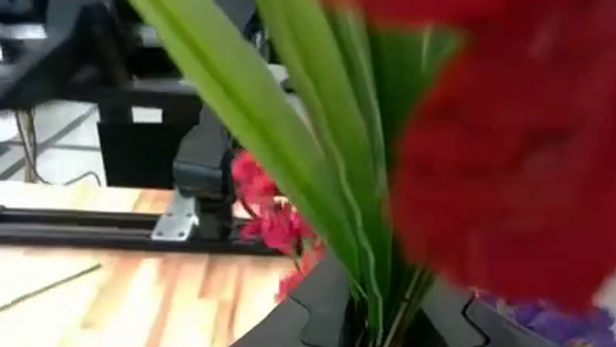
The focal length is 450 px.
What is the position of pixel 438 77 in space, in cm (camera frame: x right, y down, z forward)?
(1.8, -1.3, 6.1)

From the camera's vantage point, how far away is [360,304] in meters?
0.08

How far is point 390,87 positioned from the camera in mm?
65

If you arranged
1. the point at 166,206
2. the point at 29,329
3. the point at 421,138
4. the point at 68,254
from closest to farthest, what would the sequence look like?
the point at 421,138 → the point at 29,329 → the point at 68,254 → the point at 166,206

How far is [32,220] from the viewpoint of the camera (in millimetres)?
676

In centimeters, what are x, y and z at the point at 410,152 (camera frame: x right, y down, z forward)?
(1.5, -0.3, 6.5)

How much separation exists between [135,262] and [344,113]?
0.62 metres

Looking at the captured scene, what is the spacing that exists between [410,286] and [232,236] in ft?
1.99

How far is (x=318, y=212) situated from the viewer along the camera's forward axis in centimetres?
7.6

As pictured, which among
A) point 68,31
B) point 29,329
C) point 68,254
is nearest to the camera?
point 68,31

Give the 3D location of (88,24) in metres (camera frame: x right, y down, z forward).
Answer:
(-0.123, -0.083, 0.258)

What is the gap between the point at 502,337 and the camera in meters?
0.06

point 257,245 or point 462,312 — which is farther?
point 257,245

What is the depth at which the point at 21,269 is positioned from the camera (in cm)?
59.3

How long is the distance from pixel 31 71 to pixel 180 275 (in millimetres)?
420

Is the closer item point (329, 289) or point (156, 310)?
point (329, 289)

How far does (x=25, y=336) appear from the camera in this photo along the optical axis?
499 mm

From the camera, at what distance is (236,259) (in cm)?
64.8

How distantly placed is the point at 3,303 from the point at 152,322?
0.589 ft

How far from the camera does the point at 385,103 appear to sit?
67mm

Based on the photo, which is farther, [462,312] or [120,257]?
[120,257]

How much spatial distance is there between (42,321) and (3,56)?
349 mm

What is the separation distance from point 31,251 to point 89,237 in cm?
7.5
